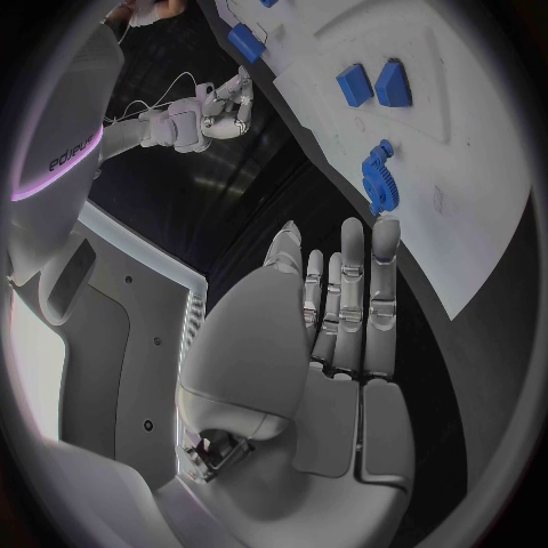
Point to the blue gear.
(x=379, y=184)

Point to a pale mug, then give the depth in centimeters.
I can't spot any pale mug.

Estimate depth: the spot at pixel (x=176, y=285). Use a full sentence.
The distance from the camera to the spot at pixel (x=176, y=285) is 128.0 centimeters.

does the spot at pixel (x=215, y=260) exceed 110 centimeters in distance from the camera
Yes.

